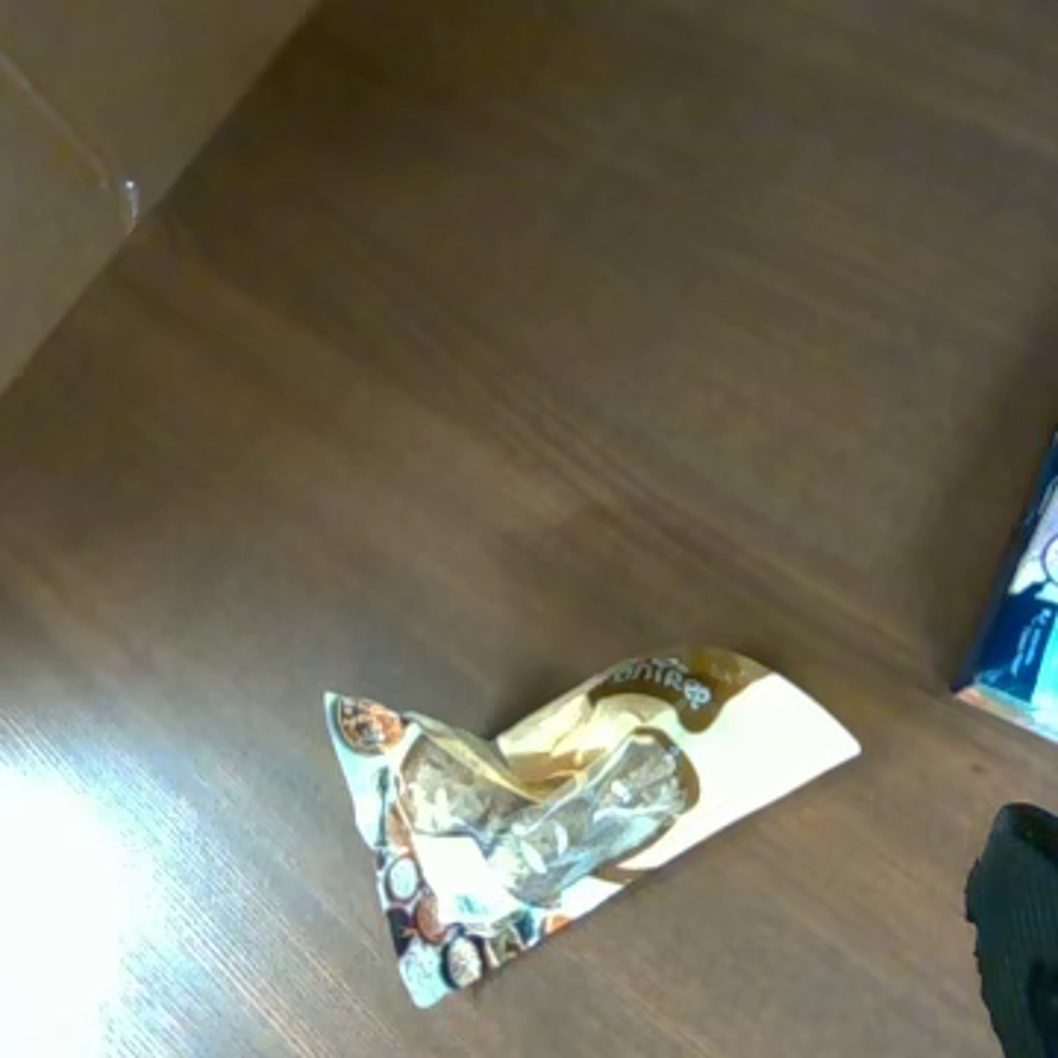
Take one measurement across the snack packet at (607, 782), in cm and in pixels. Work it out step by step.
Physical span ≈ 19.9 cm
Opposite edges: (374, 851), (831, 717)
Span in pixels = √((831 − 374)² + (851 − 717)²) = 476 px
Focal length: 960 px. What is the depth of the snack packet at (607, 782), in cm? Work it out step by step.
Depth = focal length × physical span / span in pixels = 960 × 19.9 / 476 = 40.1 cm
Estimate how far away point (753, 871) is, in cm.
40.8
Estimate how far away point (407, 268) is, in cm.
53.9
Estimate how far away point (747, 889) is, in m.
0.406
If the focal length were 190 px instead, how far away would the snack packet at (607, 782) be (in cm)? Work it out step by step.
Depth = focal length × physical span / span in pixels = 190 × 19.9 / 476 = 7.9 cm
